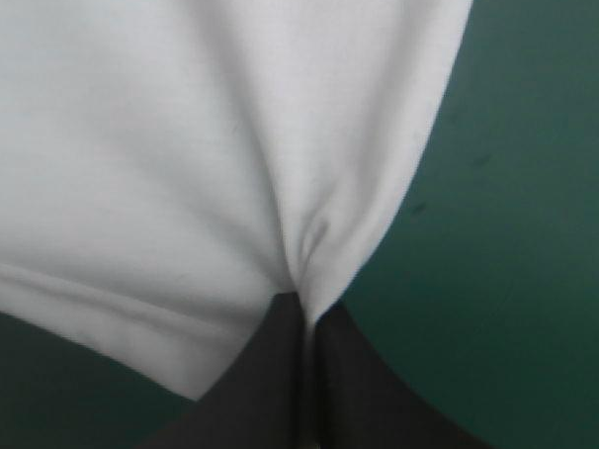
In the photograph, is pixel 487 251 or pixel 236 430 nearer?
pixel 236 430

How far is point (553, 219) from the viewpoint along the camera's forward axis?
21.1 centimetres

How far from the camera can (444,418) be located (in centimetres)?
7.1

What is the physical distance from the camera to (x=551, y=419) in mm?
241

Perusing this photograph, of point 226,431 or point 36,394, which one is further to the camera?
point 36,394

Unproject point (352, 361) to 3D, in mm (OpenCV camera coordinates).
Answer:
(9, 24, 88)

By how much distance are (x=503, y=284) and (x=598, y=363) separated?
0.199 feet

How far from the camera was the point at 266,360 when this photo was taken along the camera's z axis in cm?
8.8

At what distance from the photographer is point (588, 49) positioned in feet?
0.624

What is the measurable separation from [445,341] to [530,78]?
0.120 metres

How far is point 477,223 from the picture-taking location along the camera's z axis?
0.212 meters

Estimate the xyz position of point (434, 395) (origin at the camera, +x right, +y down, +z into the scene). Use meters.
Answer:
(0.064, 0.081, 0.237)

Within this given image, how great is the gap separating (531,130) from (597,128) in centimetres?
2.6

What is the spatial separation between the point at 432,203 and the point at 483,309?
5.6cm

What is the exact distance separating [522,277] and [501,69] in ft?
0.298

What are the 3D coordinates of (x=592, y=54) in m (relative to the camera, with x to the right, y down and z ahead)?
(0.115, -0.067, 0.191)

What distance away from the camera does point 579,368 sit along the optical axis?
231mm

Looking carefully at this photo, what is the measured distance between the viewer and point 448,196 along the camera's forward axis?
208mm

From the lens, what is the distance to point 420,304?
223 millimetres

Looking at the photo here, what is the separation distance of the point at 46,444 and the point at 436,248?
0.204 m

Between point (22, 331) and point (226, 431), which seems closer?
point (226, 431)
